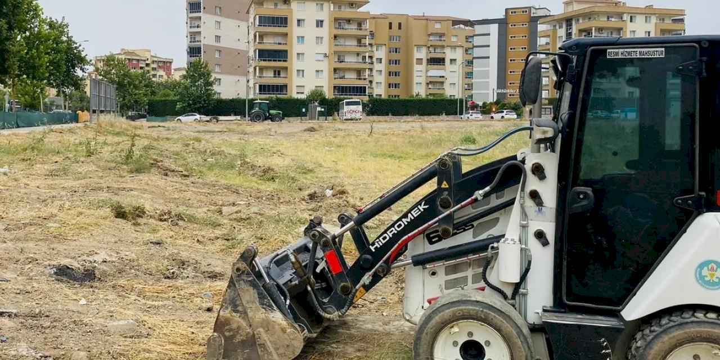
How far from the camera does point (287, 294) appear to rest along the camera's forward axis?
17.4 ft

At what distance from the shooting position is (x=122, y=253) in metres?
9.06

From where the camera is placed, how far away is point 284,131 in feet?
149

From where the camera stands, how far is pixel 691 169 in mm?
4352

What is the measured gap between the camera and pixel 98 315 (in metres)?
6.64

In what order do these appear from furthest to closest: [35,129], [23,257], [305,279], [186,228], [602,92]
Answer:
[35,129] > [186,228] > [23,257] > [305,279] > [602,92]

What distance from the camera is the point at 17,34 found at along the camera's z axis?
38.0 meters

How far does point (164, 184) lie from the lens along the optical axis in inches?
610

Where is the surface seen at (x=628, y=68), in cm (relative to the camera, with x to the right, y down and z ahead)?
(157, -65, 439)

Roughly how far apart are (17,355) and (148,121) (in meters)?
73.1

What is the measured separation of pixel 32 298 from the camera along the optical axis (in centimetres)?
699

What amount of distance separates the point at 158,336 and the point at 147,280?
6.60 feet

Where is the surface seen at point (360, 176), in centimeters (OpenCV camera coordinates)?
(1, -10, 1966)

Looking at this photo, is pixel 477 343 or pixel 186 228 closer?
pixel 477 343

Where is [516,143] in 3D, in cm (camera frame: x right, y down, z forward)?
(286, -67, 1377)

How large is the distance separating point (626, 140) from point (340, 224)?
210 centimetres

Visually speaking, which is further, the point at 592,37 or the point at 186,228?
the point at 186,228

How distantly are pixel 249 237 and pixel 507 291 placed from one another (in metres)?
6.41

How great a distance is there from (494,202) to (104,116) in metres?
39.5

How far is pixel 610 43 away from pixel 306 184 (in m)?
13.5

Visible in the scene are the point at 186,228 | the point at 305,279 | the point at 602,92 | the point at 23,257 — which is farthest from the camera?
the point at 186,228

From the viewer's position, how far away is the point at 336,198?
15.0 metres
